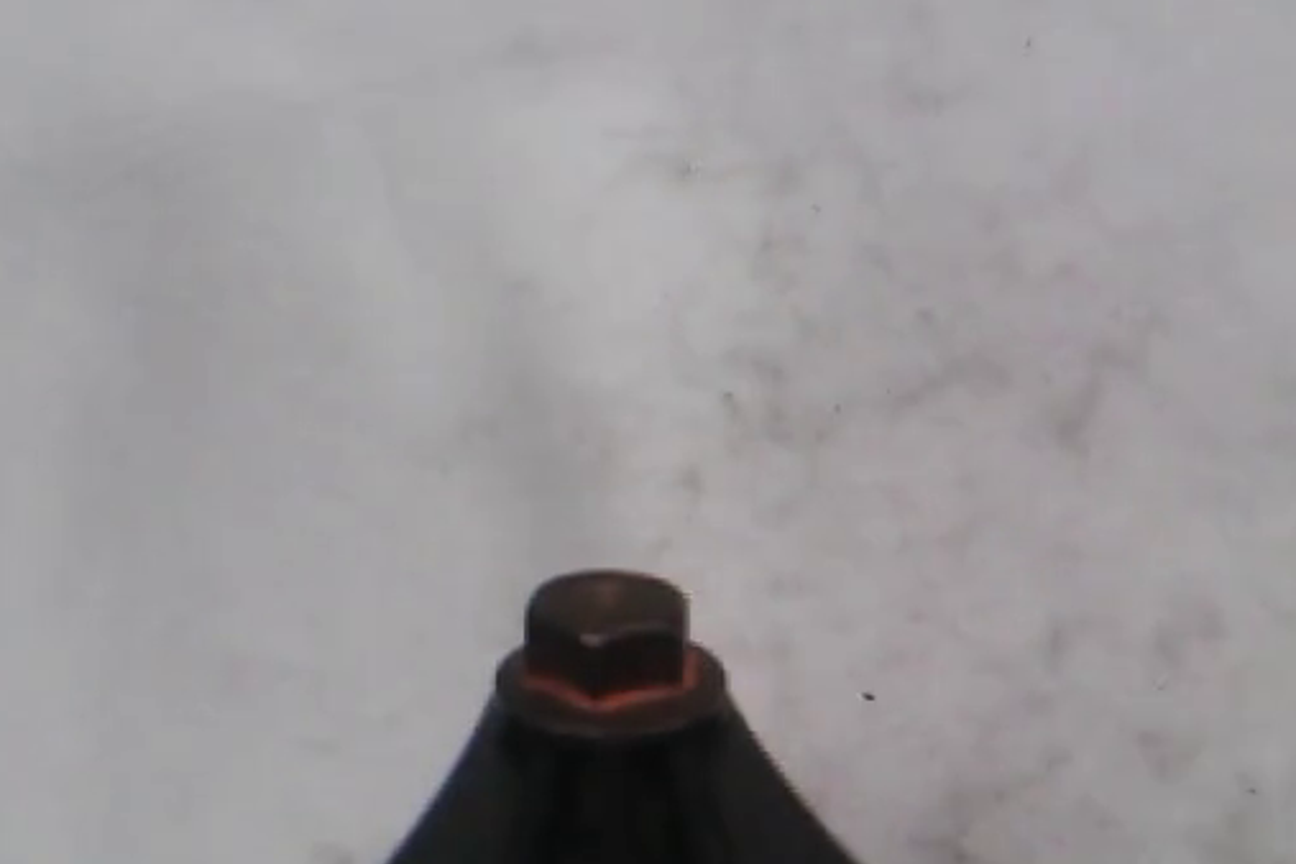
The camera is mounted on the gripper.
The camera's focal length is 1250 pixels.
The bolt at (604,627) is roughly 1.4 centimetres across.
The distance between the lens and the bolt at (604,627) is 10.3 centimetres.
